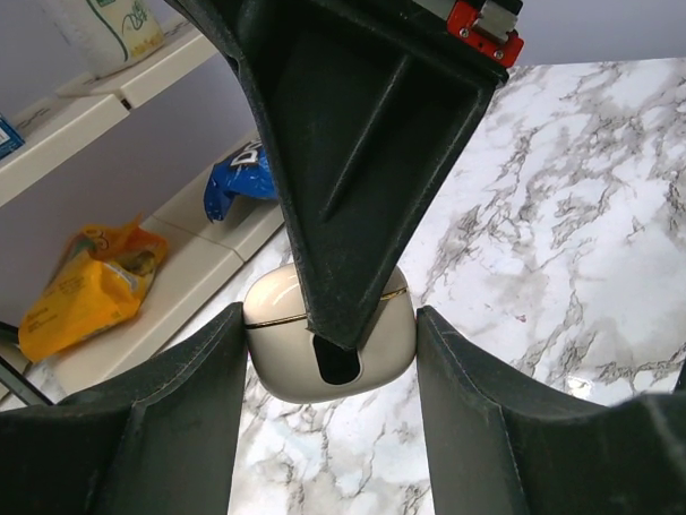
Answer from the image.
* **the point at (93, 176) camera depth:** 25.6 in
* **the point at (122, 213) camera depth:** 27.1 in
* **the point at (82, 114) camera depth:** 15.5 in
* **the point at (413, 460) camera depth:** 12.1 in
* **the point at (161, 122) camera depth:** 27.5 in
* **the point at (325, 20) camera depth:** 4.2 in
